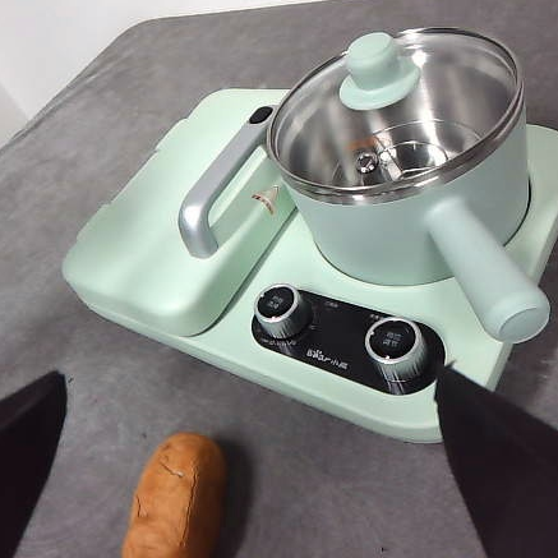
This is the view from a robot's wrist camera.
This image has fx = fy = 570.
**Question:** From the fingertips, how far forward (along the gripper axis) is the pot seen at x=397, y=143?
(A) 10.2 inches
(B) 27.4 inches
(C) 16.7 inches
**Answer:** (A) 10.2 inches

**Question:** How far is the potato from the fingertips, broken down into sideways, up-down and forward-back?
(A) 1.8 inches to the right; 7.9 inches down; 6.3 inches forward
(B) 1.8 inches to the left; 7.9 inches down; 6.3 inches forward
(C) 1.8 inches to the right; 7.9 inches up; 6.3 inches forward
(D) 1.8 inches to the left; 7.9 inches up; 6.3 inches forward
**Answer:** (B) 1.8 inches to the left; 7.9 inches down; 6.3 inches forward

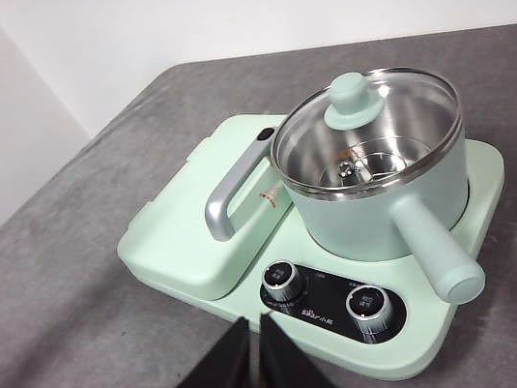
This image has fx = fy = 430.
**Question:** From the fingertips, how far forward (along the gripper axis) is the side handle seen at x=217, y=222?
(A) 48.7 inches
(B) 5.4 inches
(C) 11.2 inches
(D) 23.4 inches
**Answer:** (C) 11.2 inches

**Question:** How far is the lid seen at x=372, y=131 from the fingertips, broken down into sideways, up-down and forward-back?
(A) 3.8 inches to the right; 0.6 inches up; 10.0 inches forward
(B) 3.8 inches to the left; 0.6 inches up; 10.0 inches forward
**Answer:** (A) 3.8 inches to the right; 0.6 inches up; 10.0 inches forward

